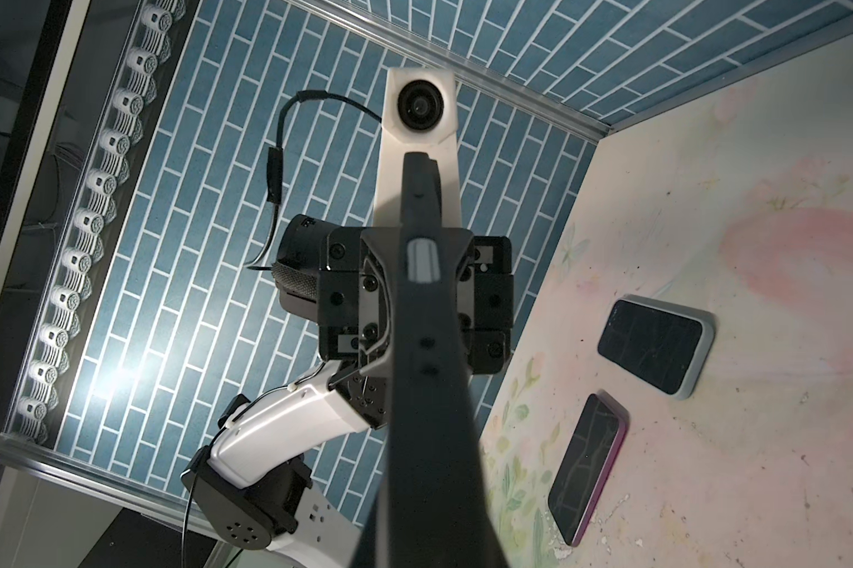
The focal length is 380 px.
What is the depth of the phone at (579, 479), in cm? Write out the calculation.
Real size ~ 15.4 cm
Endpoints: (559, 530), (612, 401)
Size in pixels = sqrt((612 - 559)**2 + (530 - 401)**2) = 139 px
Distance from the camera = focal length * real size / size in pixels = 380 * 15.4 / 139 = 42.1 cm
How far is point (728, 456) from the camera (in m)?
0.291
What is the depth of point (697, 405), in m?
0.333
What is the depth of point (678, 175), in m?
0.471
